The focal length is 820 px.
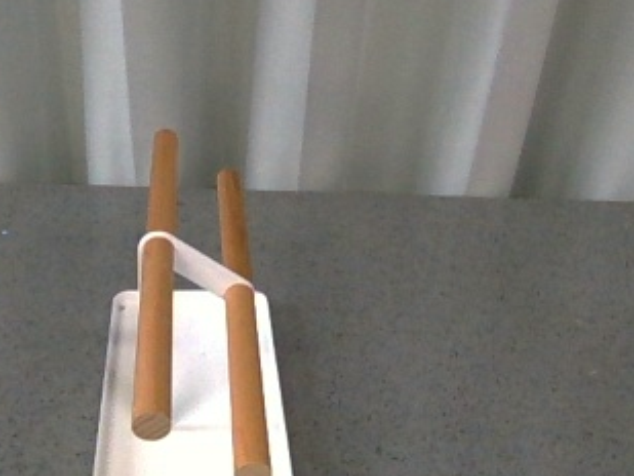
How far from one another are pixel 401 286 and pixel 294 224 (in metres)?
0.116

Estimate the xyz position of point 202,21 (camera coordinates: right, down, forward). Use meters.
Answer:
(-0.095, -0.179, 0.672)

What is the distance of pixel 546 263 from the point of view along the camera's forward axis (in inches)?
26.66

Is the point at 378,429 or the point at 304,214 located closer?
the point at 378,429

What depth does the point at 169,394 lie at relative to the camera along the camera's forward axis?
0.311 m

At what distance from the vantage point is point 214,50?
69.4cm

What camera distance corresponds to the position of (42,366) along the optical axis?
1.656ft

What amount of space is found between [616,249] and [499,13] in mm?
218

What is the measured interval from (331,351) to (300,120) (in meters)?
0.234

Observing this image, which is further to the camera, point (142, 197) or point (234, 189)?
point (142, 197)

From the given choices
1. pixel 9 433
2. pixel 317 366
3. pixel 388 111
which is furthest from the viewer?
pixel 388 111

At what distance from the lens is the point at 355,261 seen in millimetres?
652

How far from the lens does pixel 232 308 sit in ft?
1.302

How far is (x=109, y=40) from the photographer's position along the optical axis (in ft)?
2.102

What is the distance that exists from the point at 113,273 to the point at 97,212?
0.098 metres

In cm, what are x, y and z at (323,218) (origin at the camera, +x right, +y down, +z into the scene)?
(0.4, -1.7, 70.8)

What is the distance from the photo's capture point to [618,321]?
0.617 metres

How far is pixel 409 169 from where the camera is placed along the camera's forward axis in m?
0.783

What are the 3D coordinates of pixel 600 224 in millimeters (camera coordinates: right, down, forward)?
(245, -12, 743)

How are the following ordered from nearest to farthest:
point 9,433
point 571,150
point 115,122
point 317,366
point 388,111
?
point 9,433
point 317,366
point 115,122
point 388,111
point 571,150

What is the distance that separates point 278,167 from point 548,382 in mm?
305

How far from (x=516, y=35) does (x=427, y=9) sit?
7.5cm
